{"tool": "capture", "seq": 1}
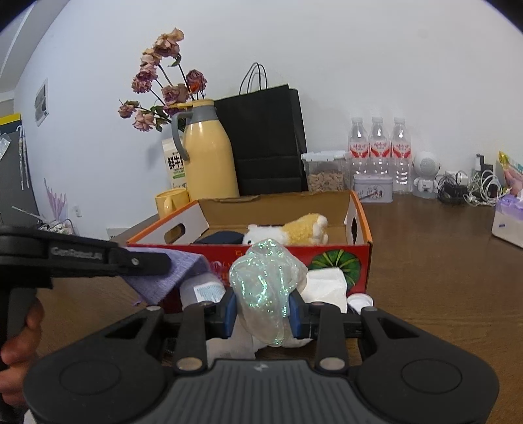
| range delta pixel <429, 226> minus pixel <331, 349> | 33.8 cm |
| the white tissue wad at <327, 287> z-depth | 21.9 cm |
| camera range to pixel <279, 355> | 18.7 cm |
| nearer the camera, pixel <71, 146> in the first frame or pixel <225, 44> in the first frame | pixel <225, 44> in the first frame |
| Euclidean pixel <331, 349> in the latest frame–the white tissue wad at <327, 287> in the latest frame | 16.2 cm |
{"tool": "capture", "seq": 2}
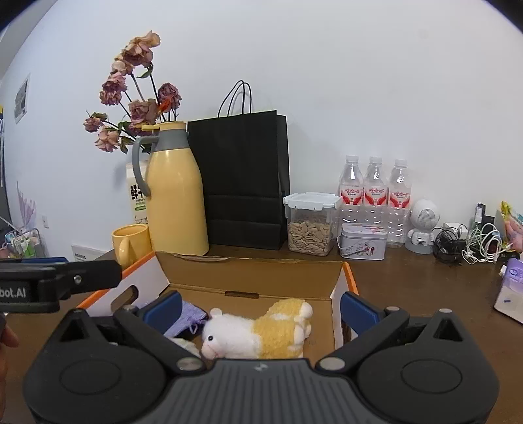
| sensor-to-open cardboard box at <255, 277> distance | 38.5 cm |
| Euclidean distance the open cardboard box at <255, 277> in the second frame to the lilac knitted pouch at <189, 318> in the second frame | 13.3 cm |
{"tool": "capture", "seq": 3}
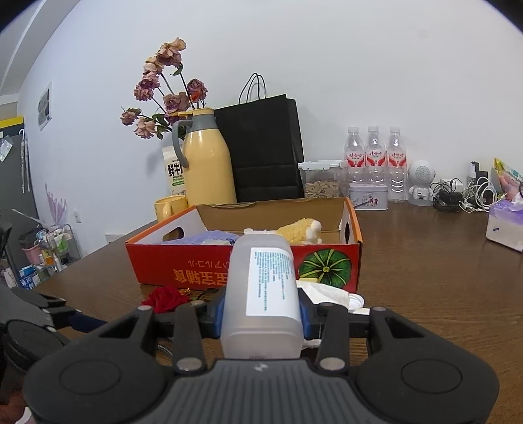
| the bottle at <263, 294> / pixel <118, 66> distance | 136.4 cm |
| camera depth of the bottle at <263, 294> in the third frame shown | 10.8 cm |
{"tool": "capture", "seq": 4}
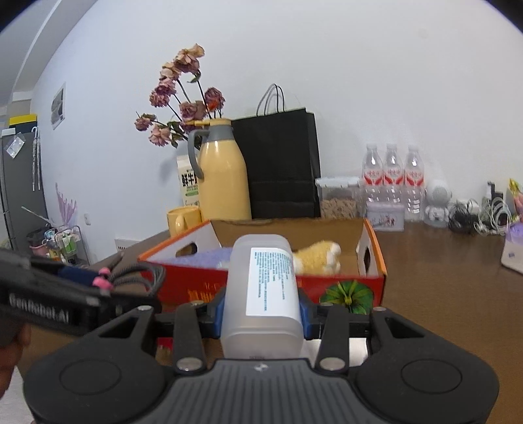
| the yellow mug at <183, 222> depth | 59.4 cm |
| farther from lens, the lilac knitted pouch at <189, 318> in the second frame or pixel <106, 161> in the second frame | pixel <106, 161> in the second frame |
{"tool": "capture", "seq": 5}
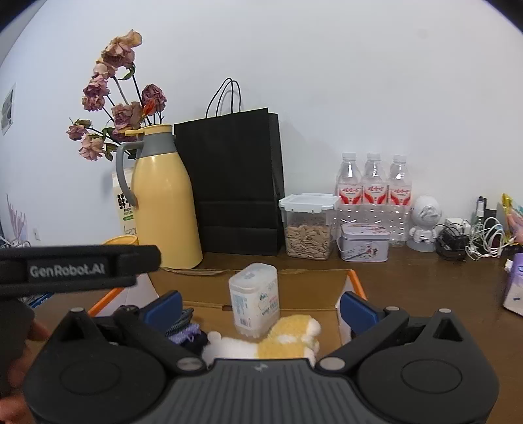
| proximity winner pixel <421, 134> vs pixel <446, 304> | pixel <446, 304> |
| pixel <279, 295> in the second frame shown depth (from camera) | 38.8 cm |
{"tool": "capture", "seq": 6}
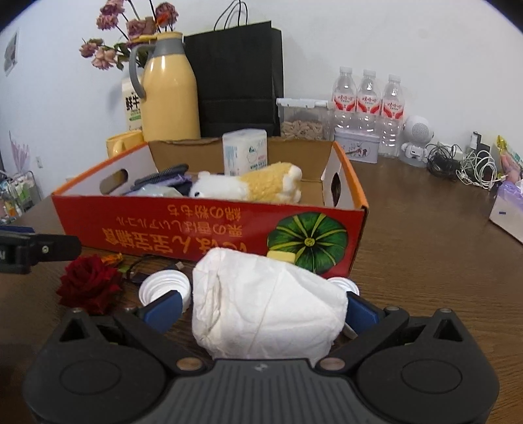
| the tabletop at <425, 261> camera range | 21.5 cm |
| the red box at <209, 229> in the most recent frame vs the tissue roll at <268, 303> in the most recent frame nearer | the tissue roll |
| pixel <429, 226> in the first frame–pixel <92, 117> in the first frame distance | 156.0 cm |
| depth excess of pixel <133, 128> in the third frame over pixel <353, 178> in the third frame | 28.8 cm |
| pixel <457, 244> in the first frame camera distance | 32.1 cm |
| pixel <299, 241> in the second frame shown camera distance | 54.9 cm |
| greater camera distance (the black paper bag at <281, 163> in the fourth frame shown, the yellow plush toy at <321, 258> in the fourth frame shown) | the black paper bag |
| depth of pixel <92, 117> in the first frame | 99.5 cm |
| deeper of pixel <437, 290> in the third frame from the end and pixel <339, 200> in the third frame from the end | pixel <339, 200> in the third frame from the end |
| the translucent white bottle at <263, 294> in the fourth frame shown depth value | 10.9 cm |
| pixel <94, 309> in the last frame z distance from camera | 15.3 cm |
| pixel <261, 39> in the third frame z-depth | 62.0 cm |
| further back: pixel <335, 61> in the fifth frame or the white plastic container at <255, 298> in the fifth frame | pixel <335, 61> in the fifth frame |
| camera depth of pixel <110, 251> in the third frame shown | 52.7 cm |
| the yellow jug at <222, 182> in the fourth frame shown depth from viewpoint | 60.0 cm |
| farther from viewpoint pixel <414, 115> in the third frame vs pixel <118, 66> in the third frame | pixel <118, 66> in the third frame |
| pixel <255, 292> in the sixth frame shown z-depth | 11.6 cm |
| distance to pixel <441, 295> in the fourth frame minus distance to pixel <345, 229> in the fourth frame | -16.7 cm |
